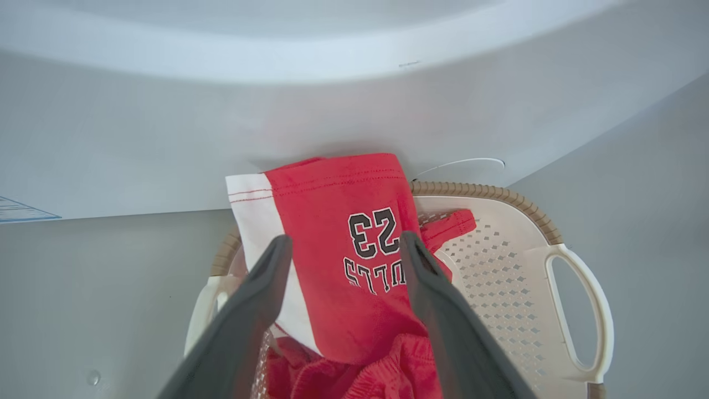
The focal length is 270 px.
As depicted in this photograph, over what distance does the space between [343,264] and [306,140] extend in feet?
0.280

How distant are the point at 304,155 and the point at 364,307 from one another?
11.3cm

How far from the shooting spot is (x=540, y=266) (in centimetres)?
23.1

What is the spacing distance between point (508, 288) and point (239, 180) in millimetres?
261

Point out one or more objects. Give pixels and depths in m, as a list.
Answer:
- red garment (332, 188): 0.179 m

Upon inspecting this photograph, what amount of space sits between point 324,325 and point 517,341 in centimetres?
19.3

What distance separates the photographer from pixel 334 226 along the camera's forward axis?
0.181 m

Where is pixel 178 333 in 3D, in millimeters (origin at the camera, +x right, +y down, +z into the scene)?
(-176, 142, 270)

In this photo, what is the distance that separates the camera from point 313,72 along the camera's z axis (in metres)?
0.133

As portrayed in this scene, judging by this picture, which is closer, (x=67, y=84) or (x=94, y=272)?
(x=67, y=84)

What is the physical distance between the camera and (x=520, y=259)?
0.810ft

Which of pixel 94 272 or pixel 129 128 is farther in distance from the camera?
pixel 94 272

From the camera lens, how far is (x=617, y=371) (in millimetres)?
335

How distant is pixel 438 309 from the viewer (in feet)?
0.223

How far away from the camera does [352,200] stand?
0.180 m

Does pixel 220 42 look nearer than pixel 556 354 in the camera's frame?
Yes

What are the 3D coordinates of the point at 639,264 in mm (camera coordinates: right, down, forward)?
(450, 110, 401)

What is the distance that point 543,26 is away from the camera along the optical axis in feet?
0.388
